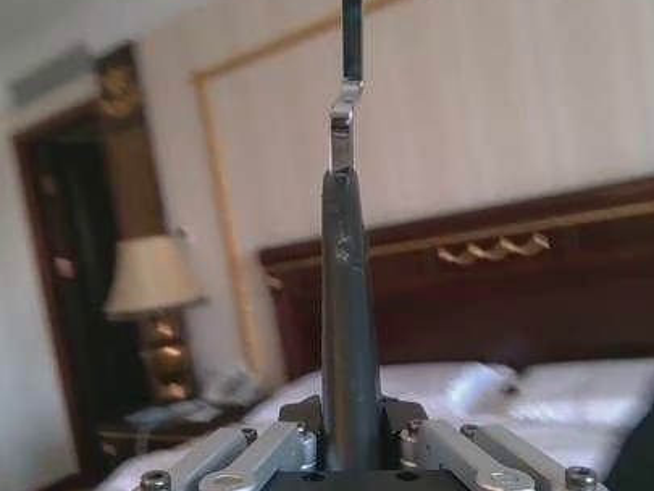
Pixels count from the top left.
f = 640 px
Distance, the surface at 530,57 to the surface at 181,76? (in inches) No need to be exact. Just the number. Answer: 61
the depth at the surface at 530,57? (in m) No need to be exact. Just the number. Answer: 2.05
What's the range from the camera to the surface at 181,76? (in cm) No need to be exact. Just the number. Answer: 288
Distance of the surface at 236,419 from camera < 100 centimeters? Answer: no
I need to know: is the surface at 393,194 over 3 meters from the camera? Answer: no
